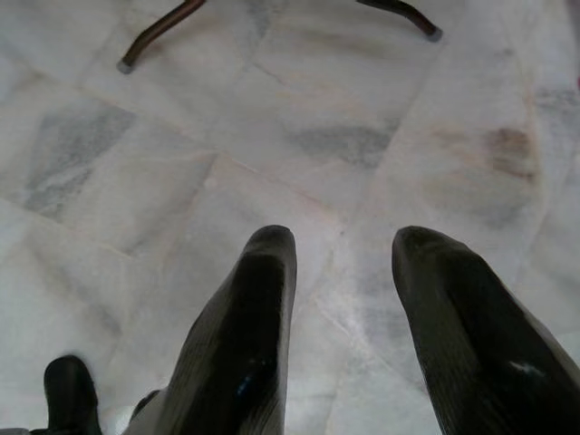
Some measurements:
The spot at (566, 162): less than 100 cm from camera? Reply YES or NO. YES
Less than 150 cm between the lens and the spot at (162, 356)? Reply YES or NO. YES
Give the depth of the spot at (333, 246) relative to the camera. (Unit: cm) Digits only. 67.0
So how far away from us is the spot at (60, 50) in this picture? (Unit: cm) Digits only. 77.4
Tell me how far into the scene the spot at (357, 170) sits, measured from the camera. (Unit: cm) Digits only. 69.6
Checking: how far is the spot at (165, 25) from my camera right now? (Unit: cm) Digits only. 64.1
What distance separates the spot at (494, 204) from the camera? (Unit: cm) Digits only. 69.5
How far are the spot at (357, 170) and the spot at (494, 204) from each other? (Unit: cm) Digits only. 26.7
